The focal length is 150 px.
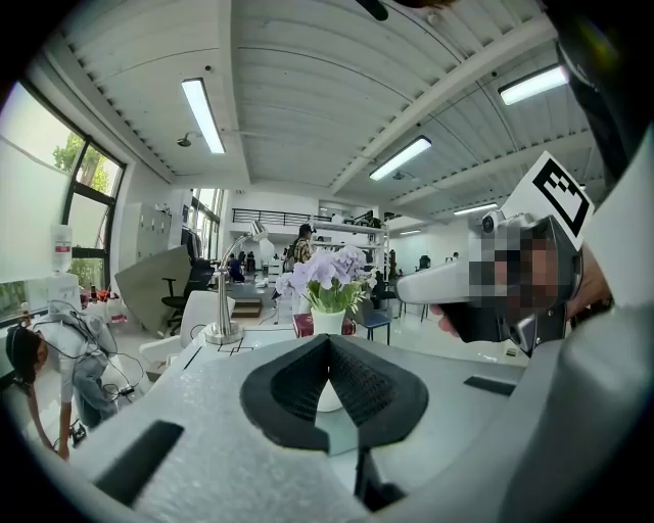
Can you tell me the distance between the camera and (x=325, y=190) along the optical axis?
3.50 m

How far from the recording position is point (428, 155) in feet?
6.67

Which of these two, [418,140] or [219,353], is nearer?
[219,353]

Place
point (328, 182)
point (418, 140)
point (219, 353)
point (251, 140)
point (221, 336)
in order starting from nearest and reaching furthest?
point (219, 353)
point (221, 336)
point (418, 140)
point (251, 140)
point (328, 182)

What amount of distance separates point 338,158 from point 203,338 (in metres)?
2.97

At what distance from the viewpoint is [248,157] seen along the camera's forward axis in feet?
7.38

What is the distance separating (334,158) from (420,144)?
1.46 metres

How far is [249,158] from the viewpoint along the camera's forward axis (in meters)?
2.30

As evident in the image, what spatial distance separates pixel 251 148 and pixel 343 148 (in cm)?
151.0

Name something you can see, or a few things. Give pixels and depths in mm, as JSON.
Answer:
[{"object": "pot", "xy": [328, 321], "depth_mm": 246}]

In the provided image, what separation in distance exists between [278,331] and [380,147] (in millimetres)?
2517

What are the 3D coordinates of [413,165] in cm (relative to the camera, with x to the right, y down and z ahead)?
(159.3, -175.5, 240.2)

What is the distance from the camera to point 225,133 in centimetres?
161.0

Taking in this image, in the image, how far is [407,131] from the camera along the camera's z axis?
5.342 ft

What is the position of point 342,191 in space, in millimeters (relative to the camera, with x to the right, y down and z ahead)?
(369, -1681, 3591)

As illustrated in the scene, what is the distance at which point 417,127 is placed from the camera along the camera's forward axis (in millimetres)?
1510

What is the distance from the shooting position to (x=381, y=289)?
2.83 meters

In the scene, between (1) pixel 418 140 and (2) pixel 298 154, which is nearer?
(1) pixel 418 140
